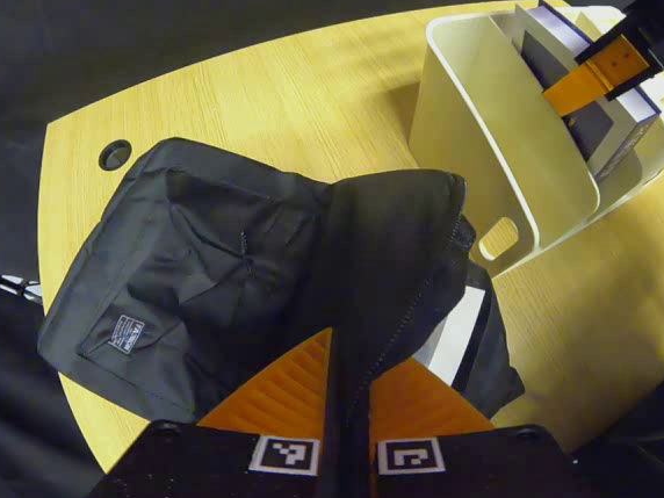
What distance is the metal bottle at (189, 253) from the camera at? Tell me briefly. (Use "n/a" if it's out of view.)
n/a
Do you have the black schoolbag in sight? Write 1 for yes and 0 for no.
1
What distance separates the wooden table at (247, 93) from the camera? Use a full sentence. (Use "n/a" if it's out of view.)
From the look of it, the wooden table at (247, 93) is 474 mm from the camera.
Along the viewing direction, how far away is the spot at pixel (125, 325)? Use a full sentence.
In this image, the depth of the spot at pixel (125, 325) is roughly 298 mm.
